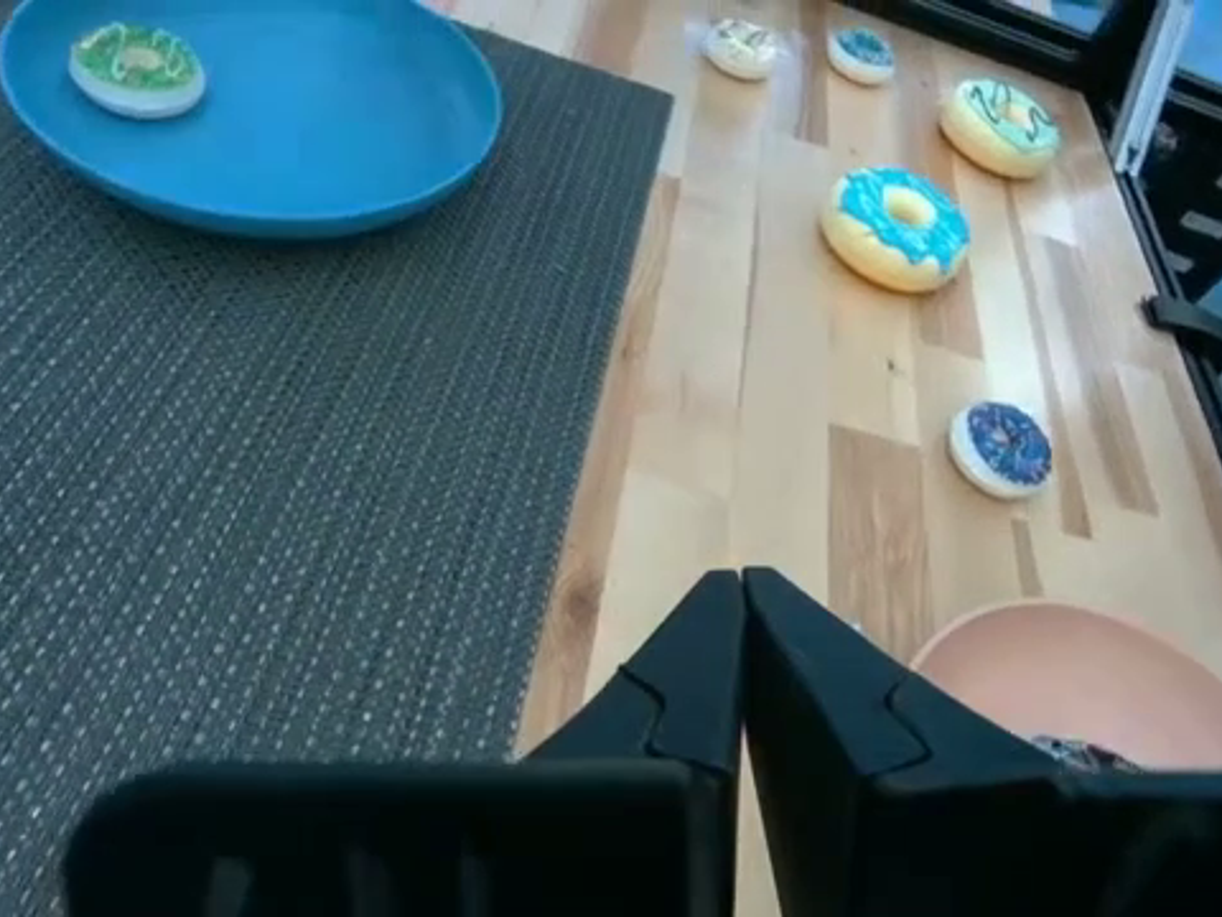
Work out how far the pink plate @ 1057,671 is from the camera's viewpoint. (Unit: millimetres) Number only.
324
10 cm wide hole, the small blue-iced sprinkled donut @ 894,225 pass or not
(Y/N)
Y.
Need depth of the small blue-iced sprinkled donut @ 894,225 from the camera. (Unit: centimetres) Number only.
43.7
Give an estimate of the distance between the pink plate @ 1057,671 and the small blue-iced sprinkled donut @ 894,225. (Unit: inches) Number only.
9.4
